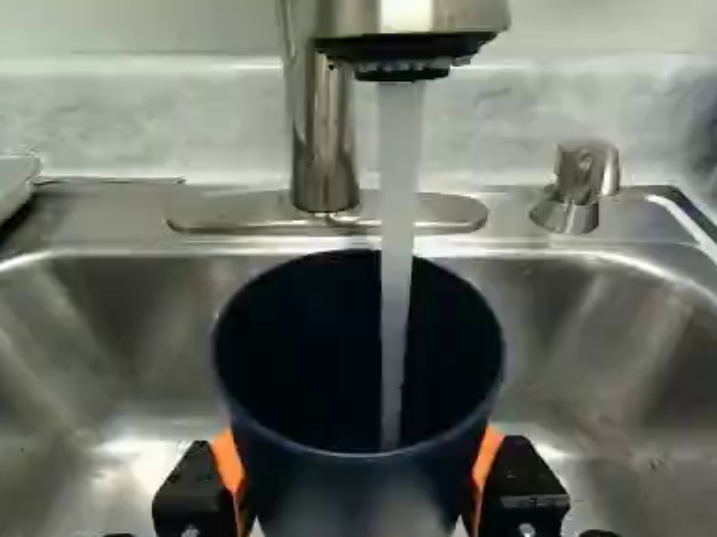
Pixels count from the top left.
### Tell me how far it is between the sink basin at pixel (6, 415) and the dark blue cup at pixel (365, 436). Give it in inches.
approximately 13 inches

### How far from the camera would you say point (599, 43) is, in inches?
approximately 16 inches

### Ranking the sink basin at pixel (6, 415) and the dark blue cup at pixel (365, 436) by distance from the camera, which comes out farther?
the sink basin

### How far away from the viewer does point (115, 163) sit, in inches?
approximately 17 inches

